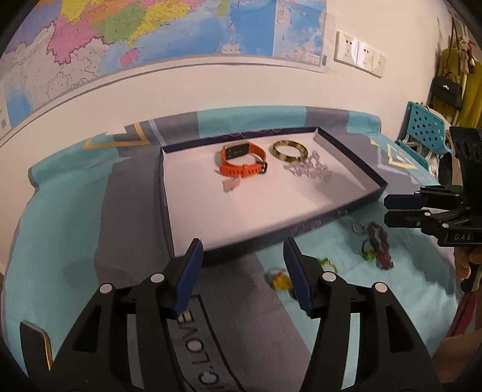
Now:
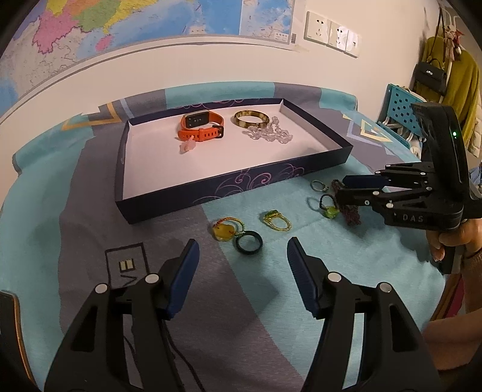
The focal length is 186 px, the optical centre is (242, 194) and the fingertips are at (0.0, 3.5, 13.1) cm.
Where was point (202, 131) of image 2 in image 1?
[247, 168]
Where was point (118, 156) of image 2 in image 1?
[158, 194]
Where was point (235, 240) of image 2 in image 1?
[291, 288]
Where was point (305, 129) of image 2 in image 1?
[339, 161]
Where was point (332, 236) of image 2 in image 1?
[371, 277]
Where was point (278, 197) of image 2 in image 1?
[325, 242]
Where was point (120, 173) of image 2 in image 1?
[166, 219]
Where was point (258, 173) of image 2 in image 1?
[310, 221]
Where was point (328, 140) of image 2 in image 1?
[364, 176]
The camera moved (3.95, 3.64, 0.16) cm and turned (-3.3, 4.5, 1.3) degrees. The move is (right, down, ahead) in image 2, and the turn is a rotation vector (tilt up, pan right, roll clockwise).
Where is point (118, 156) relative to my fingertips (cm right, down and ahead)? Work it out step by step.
In image 1: (158, 194)
Lens distortion: too large to triangulate
Depth: about 16.9 cm
Right of the camera: about -13.7 cm
Down from the camera: about -4.1 cm
Offset = (right, down, depth) - fingertips = (-13.7, -4.1, 16.9) - (0.0, 3.5, 13.1) = (-13.7, -7.6, 3.8) cm
Is that point where the fingertips would close? no
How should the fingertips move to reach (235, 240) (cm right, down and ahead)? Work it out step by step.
In image 1: (291, 288)
Lens distortion: too large to triangulate
Depth: about 15.2 cm
Right of the camera = (x - centre x) * depth / focal length = (235 - 242) * 15.2 / 186 = -0.6 cm
Down from the camera = (y - centre y) * depth / focal length = (240 - 194) * 15.2 / 186 = 3.8 cm
Offset = (right, down, depth) - fingertips = (-0.6, 3.8, 15.2) - (0.0, 3.5, 13.1) = (-0.6, 0.3, 2.1) cm
Is that point where the fingertips would close? no
